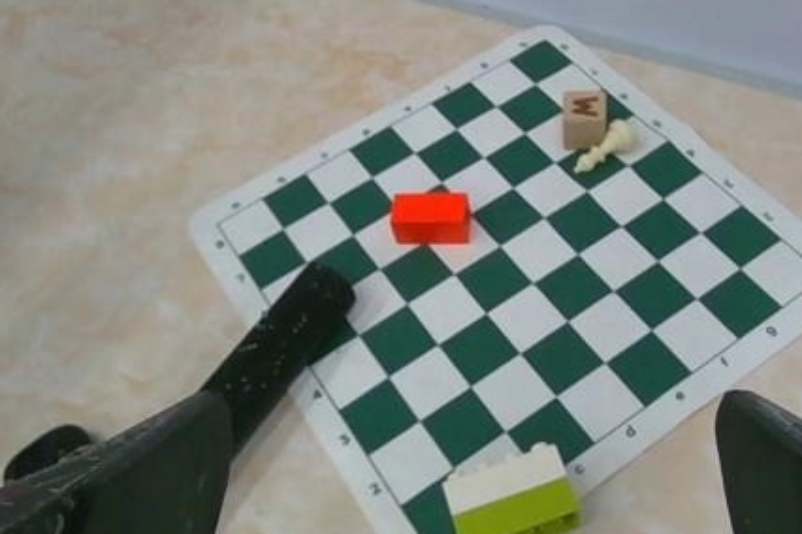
(1) Must the jaws be moved left so they line up with the yellow-green block near (x=526, y=518)? Write 1 for yes and 0 for no.
Solution: 0
(2) Tell me how much farther the gripper must advance to line up with the yellow-green block near (x=526, y=518).
Solution: The gripper's remaining advance to be level with the yellow-green block near (x=526, y=518) is 4.0 inches.
